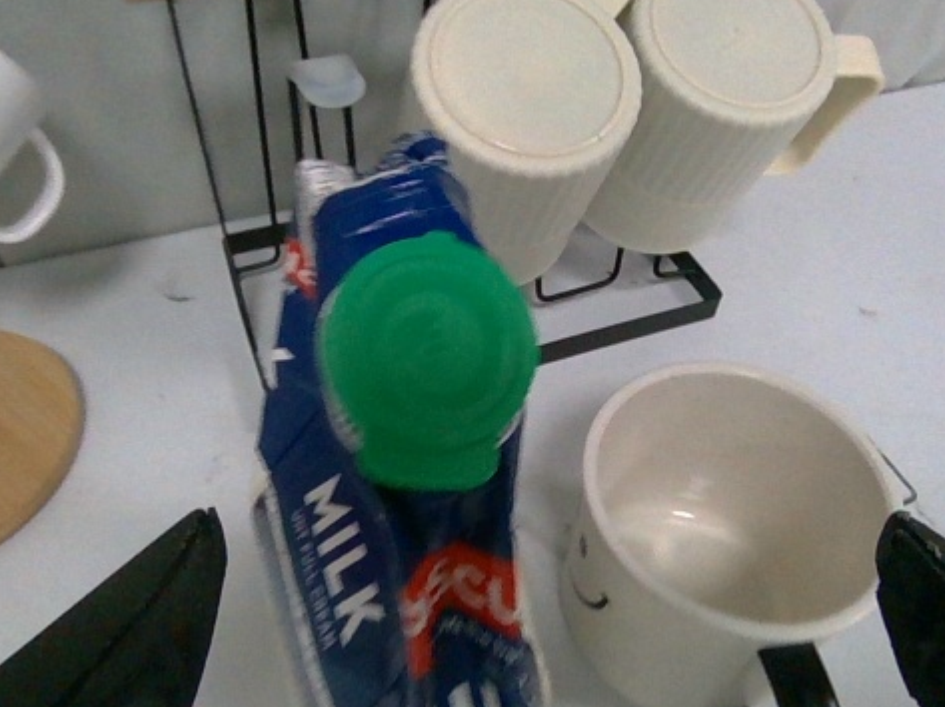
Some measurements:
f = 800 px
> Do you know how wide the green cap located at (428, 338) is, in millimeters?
28 millimeters
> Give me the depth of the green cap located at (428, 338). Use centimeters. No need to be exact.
10 centimeters
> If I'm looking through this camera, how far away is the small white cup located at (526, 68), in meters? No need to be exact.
0.25 meters
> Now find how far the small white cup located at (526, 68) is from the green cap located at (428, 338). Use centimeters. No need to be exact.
17 centimeters
